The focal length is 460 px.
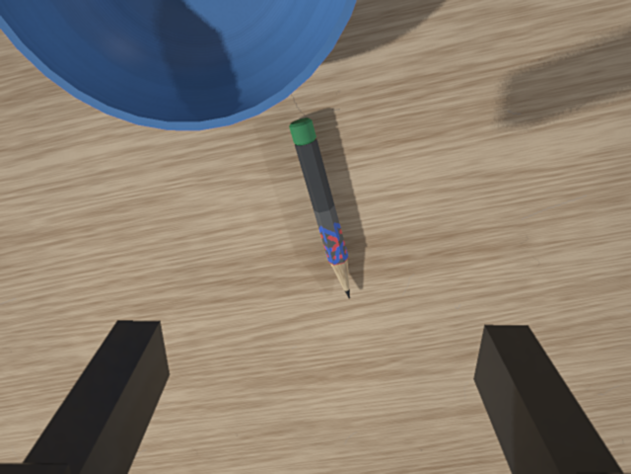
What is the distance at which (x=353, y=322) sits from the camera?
9.72 inches

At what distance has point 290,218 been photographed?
22.0 centimetres

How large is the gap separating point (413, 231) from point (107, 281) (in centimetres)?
15.7

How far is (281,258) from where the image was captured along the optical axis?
230 millimetres

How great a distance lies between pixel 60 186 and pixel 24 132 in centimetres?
2.7

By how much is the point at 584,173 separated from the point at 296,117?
0.13m

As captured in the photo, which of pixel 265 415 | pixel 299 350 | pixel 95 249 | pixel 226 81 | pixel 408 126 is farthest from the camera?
pixel 265 415

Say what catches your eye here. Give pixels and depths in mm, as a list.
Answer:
- pencil [320,197]: 204 mm

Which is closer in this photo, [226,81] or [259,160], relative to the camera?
[226,81]

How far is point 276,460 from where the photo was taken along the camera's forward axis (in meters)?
0.30

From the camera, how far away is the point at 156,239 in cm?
22.6

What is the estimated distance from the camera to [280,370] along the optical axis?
0.26 m

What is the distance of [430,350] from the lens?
0.26m

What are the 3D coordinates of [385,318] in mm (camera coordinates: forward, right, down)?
(245, 37, 43)

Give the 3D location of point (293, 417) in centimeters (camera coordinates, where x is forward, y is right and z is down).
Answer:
(28.0, -1.3, 10.9)

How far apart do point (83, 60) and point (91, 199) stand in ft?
0.24

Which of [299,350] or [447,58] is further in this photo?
[299,350]

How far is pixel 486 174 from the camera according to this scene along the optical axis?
0.682ft
